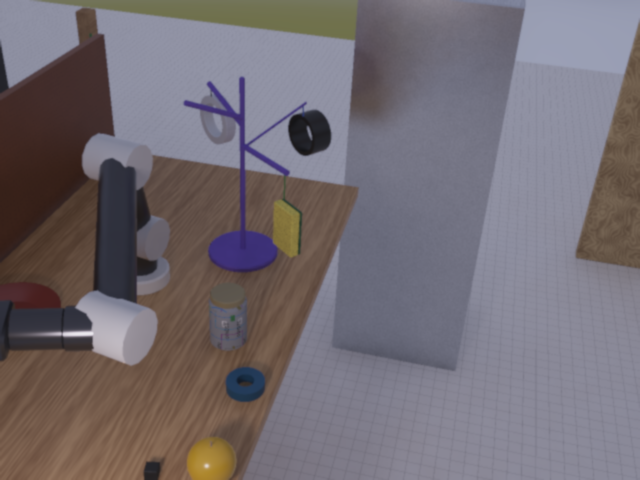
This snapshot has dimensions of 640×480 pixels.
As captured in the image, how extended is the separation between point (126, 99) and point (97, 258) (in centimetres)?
340.4

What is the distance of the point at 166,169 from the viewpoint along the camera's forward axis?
208.3 centimetres

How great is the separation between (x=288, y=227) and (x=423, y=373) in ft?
4.155

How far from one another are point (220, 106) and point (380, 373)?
128.5 cm

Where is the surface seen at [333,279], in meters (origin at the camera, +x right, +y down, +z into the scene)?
(0.054, 0.157, 3.048)

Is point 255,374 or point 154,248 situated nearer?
point 255,374

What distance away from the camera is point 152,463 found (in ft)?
3.977

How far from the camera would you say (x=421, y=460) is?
2292mm

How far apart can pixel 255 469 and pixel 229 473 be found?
43.14 inches

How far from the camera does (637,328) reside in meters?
2.879

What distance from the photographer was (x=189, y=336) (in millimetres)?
1506

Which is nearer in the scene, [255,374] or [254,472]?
[255,374]

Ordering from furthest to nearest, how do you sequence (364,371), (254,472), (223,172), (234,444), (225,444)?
(364,371) > (254,472) > (223,172) > (234,444) > (225,444)

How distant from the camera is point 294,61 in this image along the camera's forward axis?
5119mm

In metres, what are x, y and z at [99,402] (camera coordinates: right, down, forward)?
(-0.387, 0.285, 1.346)

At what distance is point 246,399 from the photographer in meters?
1.361

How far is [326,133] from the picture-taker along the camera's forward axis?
1692mm
